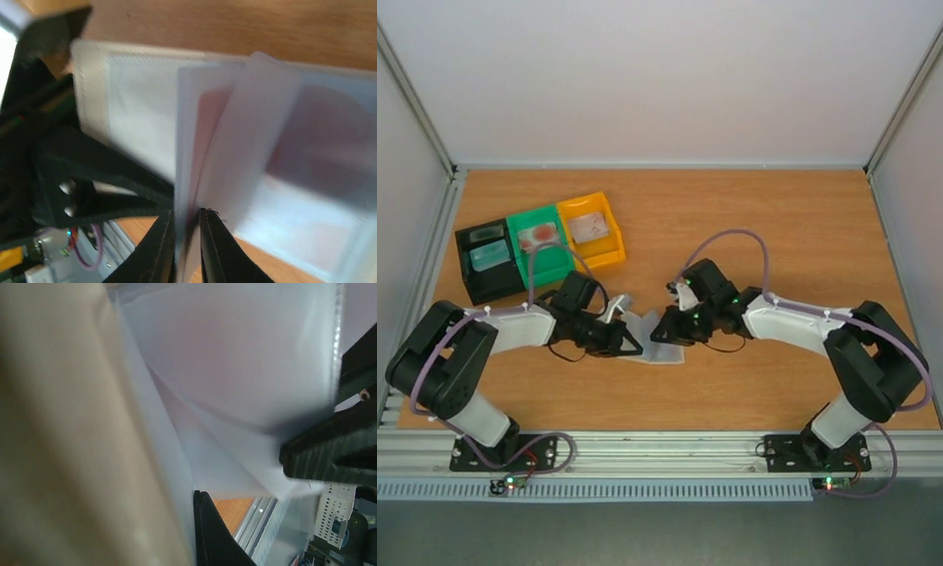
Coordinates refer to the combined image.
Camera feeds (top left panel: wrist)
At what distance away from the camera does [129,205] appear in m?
0.13

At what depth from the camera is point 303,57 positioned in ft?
0.36

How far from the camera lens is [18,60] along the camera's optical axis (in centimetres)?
7.5

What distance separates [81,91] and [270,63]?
8.9cm

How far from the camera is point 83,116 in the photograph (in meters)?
0.11

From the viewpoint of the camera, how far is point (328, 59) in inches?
4.03

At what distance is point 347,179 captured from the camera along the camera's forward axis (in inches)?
4.10

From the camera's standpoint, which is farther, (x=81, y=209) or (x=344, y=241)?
(x=81, y=209)

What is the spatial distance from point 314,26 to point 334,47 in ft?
0.04

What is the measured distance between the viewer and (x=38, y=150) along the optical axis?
10.1cm

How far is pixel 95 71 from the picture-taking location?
0.328ft

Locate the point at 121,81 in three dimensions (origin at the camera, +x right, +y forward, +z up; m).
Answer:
(-0.029, 0.102, 0.026)

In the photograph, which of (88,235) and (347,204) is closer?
(347,204)

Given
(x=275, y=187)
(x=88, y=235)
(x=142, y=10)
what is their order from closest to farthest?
(x=275, y=187), (x=142, y=10), (x=88, y=235)

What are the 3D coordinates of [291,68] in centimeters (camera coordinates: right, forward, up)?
(4.9, 10.8, 3.3)

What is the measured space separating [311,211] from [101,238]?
30.0 centimetres

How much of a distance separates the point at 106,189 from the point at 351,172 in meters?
0.13

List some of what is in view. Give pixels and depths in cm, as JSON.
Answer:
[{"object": "pink card", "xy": [332, 139], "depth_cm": 10.4}]
